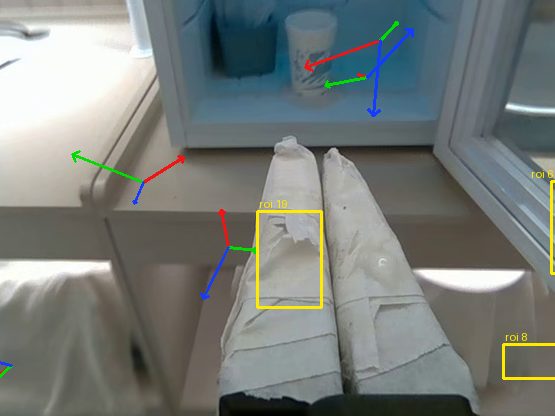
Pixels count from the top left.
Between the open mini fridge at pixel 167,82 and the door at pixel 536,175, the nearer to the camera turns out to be the door.
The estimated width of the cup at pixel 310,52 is 55 millimetres.
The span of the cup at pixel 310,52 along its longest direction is 110 millimetres.
